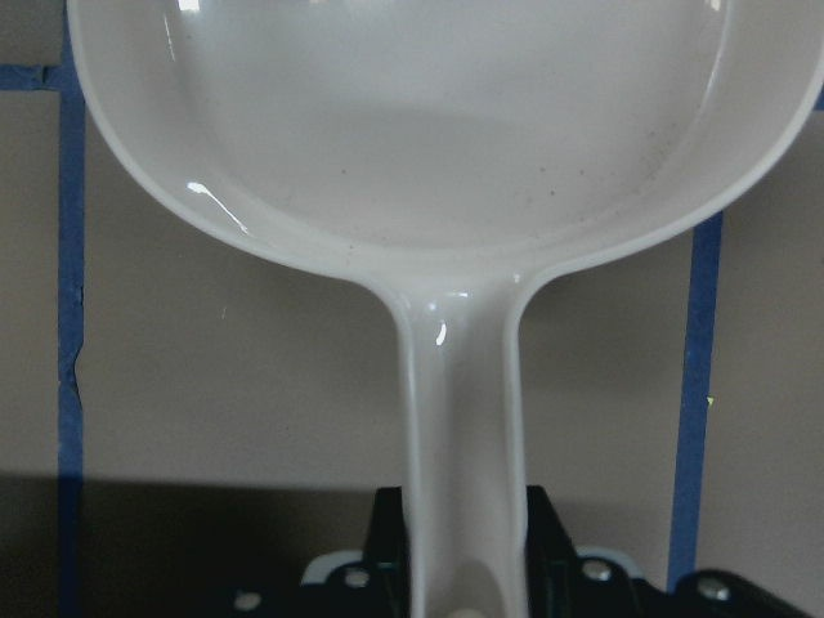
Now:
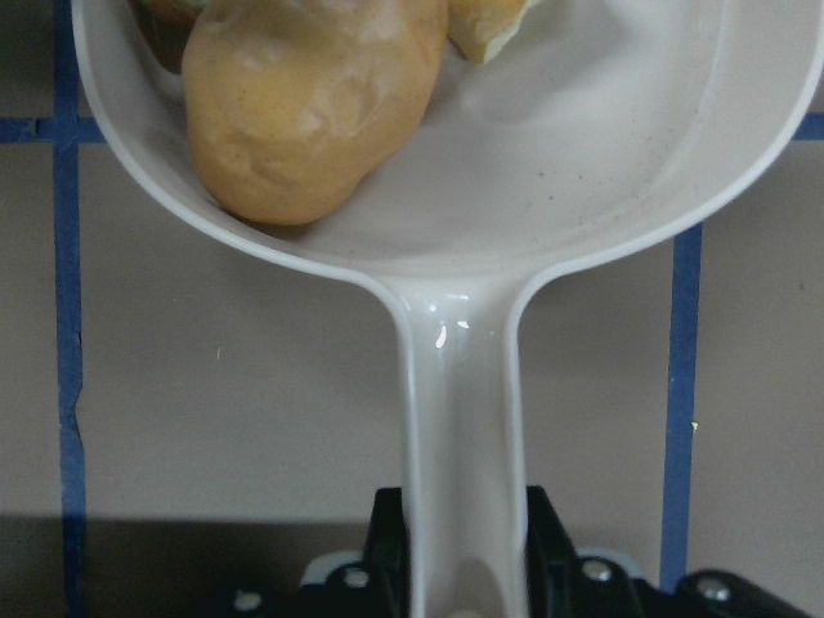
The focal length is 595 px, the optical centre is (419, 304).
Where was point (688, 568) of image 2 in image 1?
[697, 551]
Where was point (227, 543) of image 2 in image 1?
[226, 509]
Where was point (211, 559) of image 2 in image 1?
[209, 524]
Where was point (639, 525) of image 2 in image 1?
[649, 503]
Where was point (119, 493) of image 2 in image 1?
[117, 454]
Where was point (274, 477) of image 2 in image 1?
[277, 441]
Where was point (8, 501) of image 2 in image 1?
[3, 459]
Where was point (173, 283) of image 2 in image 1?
[178, 240]
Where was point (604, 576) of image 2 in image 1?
on the gripper
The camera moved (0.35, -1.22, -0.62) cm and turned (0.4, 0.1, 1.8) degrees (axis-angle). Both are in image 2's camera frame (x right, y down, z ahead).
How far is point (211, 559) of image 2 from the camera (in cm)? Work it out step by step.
Match in image 1: (209, 524)
Lens distortion: small
Corrected for the turn = (209, 524) rotated by (-0.4, -0.1, -1.8) degrees = (214, 535)
Parallax in y = 535 - 559 = -24 px
Pixels from centre = 535 - 304 = 231 px
Depth = (focal length · move down - pixels from centre · move ahead) / parallax = (595 · (-1.22) - 231 · (-0.62)) / (-24) = (-725.9 - (-143.22)) / (-24) = -582.68 / (-24) = 24.3 cm
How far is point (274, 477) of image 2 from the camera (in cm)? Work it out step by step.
Match in image 1: (277, 441)
Lens distortion: small
Corrected for the turn = (277, 441) rotated by (-0.4, -0.1, -1.8) degrees = (280, 450)
Parallax in y = 450 - 477 = -27 px
Pixels from centre = 450 - 304 = 146 px
Depth = (focal length · move down - pixels from centre · move ahead) / parallax = (595 · (-1.22) - 146 · (-0.62)) / (-27) = (-725.9 - (-90.52)) / (-27) = -635.38 / (-27) = 23.5 cm
